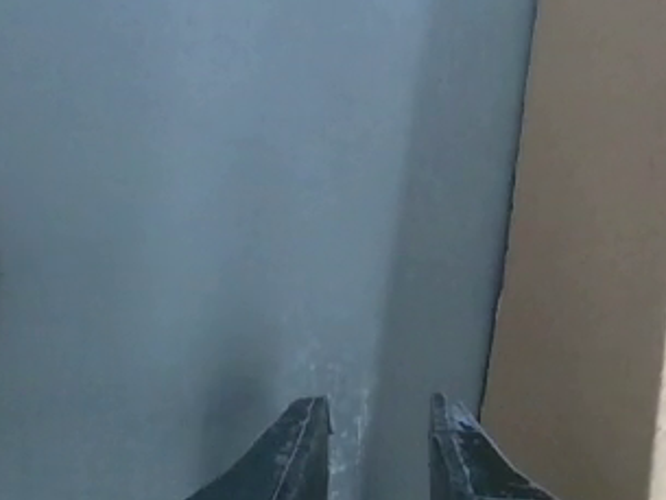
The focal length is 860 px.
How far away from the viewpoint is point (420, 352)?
0.637 feet

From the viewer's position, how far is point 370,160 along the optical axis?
19.6cm

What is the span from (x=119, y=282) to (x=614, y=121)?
106 millimetres

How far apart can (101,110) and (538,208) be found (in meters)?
0.096

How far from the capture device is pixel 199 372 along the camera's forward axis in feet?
0.575

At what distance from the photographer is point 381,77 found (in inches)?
7.88

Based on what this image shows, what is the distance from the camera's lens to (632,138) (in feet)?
0.548

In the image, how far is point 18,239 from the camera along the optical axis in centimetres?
16.7

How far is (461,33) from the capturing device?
210 mm

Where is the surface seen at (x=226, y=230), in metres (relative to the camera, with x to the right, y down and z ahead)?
(-0.022, -0.004, 0.182)

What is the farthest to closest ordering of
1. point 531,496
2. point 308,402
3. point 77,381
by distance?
point 77,381 → point 308,402 → point 531,496

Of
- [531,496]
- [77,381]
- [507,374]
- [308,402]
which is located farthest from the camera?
[507,374]

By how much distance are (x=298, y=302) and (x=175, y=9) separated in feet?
0.219

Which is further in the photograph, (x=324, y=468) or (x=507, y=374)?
(x=507, y=374)

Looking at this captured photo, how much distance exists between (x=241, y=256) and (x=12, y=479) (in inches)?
2.46

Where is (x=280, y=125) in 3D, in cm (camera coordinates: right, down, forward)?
(-1.1, -2.7, 18.9)

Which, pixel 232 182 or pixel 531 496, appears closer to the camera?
pixel 531 496

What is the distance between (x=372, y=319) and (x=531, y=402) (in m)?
0.040

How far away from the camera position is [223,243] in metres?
0.181

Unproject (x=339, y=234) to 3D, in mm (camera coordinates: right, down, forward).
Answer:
(2, -3, 191)

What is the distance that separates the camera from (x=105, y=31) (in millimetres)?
178

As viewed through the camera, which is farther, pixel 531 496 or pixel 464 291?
pixel 464 291

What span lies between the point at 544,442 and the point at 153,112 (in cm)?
10.4
